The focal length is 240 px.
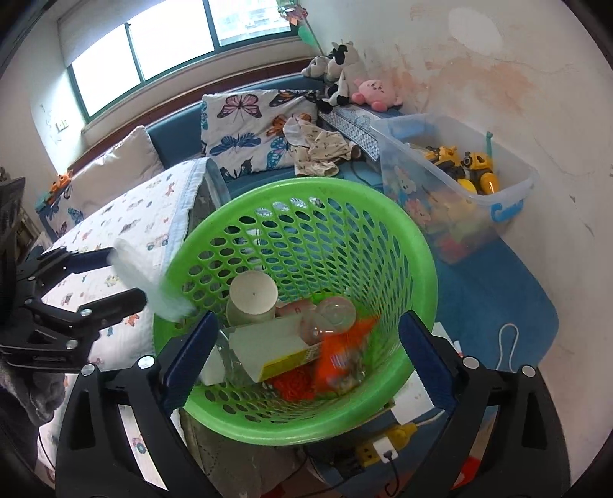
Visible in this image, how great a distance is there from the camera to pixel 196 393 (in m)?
0.152

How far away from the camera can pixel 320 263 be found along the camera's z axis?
35.4 centimetres

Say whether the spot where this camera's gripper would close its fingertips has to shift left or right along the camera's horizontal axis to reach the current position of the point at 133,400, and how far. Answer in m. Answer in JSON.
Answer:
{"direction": "left", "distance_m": 0.052}

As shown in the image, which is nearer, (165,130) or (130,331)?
(130,331)

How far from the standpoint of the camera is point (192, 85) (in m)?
1.336

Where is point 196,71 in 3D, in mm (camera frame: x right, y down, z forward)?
(-849, -1340, 1275)

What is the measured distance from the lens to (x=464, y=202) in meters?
0.407

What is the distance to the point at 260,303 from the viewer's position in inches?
9.53

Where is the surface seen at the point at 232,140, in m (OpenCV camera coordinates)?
(-0.358, -0.507, 0.998)

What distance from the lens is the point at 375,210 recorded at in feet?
0.744

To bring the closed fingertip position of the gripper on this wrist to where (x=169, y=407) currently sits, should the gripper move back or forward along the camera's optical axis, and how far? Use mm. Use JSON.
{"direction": "back", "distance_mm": 73}

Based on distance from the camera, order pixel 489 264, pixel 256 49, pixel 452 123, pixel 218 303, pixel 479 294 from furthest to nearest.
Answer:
pixel 256 49
pixel 452 123
pixel 489 264
pixel 479 294
pixel 218 303

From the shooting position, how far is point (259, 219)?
0.295 m

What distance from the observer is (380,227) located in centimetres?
23.0

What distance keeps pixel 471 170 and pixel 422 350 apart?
2.019 feet

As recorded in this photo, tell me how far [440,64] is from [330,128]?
633mm

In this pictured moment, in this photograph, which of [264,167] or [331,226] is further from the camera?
[264,167]

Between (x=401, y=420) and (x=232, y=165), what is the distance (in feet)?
3.581

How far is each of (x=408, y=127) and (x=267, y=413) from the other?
0.801m

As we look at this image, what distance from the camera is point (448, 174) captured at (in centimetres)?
44.3

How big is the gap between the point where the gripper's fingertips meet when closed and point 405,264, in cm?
11.4

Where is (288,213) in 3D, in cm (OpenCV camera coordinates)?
(-2.5, -4.3, 29.7)

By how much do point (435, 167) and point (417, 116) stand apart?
36.0cm

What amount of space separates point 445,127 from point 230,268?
0.795 m

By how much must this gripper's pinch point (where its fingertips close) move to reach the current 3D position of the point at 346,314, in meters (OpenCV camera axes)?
(0.047, 0.047, 0.152)

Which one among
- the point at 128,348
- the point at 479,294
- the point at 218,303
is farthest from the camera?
the point at 479,294

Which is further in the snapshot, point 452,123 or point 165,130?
point 165,130
